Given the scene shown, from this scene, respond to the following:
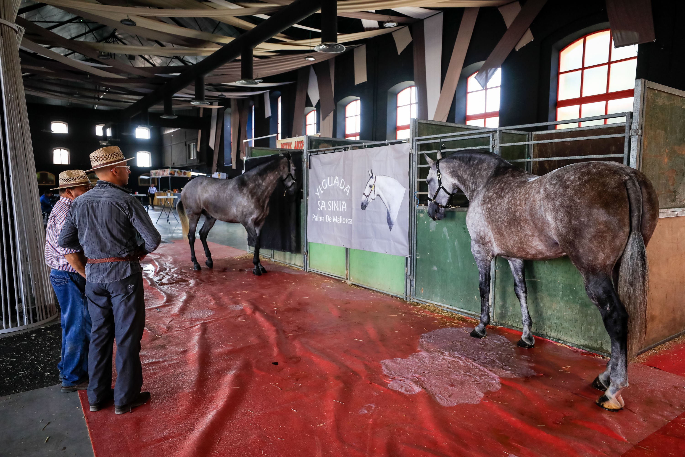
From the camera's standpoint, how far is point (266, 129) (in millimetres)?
15344

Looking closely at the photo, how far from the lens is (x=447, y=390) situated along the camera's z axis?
8.50 ft

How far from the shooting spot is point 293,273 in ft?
20.8

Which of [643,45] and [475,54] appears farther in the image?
[475,54]

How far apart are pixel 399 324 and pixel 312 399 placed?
1.61 metres

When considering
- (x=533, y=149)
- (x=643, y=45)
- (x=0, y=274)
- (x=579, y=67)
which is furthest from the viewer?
(x=579, y=67)

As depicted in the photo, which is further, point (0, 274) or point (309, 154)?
point (309, 154)

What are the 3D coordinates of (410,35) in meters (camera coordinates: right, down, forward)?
(1.60, -4.50, 9.16)

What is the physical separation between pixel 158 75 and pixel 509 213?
1187cm

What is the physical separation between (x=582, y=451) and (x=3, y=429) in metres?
3.09

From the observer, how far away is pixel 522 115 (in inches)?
280

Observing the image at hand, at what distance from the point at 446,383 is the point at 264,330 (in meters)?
1.81

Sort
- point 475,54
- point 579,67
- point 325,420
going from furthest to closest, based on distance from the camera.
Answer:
point 475,54, point 579,67, point 325,420

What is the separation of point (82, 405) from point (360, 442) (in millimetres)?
1743

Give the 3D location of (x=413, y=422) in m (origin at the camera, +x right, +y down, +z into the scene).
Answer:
(0.40, 1.10, 2.22)

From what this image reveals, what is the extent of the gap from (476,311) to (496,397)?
5.26 feet

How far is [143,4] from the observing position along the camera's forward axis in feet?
25.3

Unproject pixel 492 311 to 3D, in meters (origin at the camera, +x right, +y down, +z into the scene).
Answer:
(1.50, 0.83, 3.90)

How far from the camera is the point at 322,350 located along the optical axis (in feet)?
10.8

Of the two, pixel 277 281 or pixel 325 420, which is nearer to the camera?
pixel 325 420

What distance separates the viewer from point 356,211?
5.18 meters

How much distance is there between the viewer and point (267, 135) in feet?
50.6

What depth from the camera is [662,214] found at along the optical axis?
3.16 m
